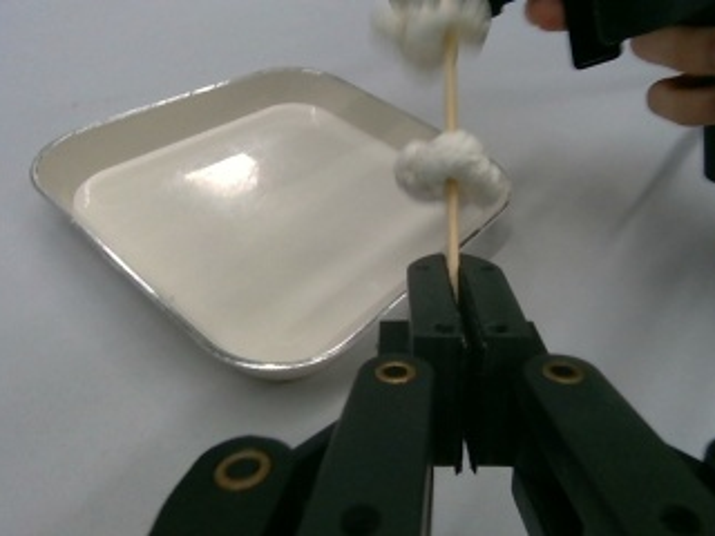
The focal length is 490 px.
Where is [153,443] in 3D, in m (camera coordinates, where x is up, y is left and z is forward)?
(-0.049, 0.056, 0.139)

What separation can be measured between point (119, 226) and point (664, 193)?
0.265m

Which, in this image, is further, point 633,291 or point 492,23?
point 492,23

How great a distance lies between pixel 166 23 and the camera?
0.337 meters

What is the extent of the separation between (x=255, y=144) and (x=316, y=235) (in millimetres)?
71

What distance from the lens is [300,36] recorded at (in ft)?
1.126

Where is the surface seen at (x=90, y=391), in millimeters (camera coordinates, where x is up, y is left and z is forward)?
(-36, 78, 149)

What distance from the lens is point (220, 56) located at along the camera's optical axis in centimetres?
30.9

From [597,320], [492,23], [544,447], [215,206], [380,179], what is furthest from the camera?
[492,23]

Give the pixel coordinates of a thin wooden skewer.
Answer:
(447,110)

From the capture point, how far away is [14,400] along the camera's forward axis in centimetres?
14.5

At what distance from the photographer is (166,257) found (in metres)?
0.186

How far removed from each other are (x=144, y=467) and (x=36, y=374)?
4.7 centimetres

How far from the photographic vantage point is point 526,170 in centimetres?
25.3

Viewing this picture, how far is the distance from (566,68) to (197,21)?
0.270m

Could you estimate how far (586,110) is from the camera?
31.0cm

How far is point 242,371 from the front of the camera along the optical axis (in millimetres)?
144

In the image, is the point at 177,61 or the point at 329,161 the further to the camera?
the point at 177,61
